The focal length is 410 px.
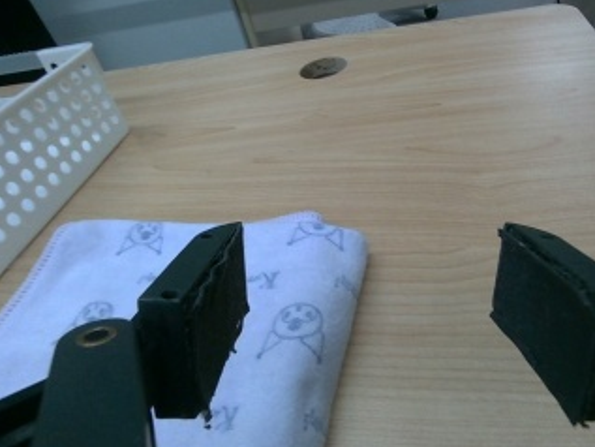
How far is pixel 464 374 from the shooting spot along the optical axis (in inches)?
6.24

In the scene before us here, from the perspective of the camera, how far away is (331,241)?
20.1 cm

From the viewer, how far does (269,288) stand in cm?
18.7

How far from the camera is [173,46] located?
4.879 ft

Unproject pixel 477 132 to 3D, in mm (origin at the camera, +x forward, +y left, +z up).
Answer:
(270, -124, 63)

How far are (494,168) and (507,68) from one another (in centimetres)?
13.5

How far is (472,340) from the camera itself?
0.549 ft

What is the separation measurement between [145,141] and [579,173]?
348mm

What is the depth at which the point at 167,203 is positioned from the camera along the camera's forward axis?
11.98 inches

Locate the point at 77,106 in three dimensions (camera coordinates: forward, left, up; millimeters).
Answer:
(349, 178, 96)

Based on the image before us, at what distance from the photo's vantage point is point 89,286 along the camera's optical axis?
221 millimetres

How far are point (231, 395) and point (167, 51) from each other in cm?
157.3

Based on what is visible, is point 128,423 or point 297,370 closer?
point 128,423

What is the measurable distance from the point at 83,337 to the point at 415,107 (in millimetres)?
296

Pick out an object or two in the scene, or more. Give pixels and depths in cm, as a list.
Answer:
- folded cloth (263, 307): 18.1 cm

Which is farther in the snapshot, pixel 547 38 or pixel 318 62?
pixel 318 62

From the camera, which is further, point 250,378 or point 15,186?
point 15,186

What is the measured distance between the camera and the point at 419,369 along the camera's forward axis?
165 millimetres
